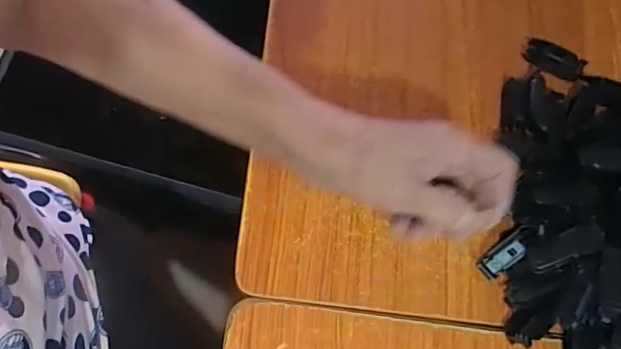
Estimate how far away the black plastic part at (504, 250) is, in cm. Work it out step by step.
Endpoints: (481, 272), (525, 228)
Physical size ≈ 4.5 cm
Apparent size = √((525 − 481)² + (272 − 228)²) = 62 px
Focal length ≈ 480 px
Distance from the camera = focal length × physical size / apparent size = 480 × 4.5 / 62 = 34.8 cm
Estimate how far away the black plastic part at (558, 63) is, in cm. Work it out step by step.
Endpoints: (523, 48), (584, 72)
Physical size ≈ 5.6 cm
Apparent size = √((584 − 523)² + (72 − 48)²) = 66 px
Distance from the camera = focal length × physical size / apparent size = 480 × 5.6 / 66 = 40.7 cm
